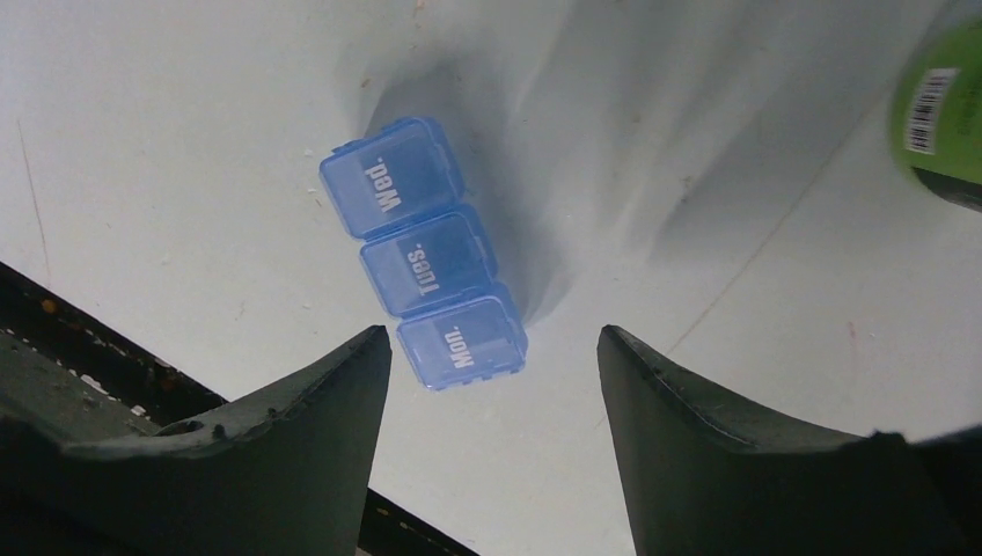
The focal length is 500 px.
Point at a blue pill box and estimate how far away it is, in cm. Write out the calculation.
Pixel: (390, 174)
Opposite edges: (335, 204), (451, 151)
Apparent size = sqrt((451 - 335)^2 + (204 - 151)^2) = 128 px
Physical size ≈ 4.0 cm
Distance = focal length * physical size / apparent size = 500 * 4.0 / 128 = 15.6 cm
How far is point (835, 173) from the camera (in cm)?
14.3
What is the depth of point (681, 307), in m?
0.17
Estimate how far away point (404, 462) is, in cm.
22.0
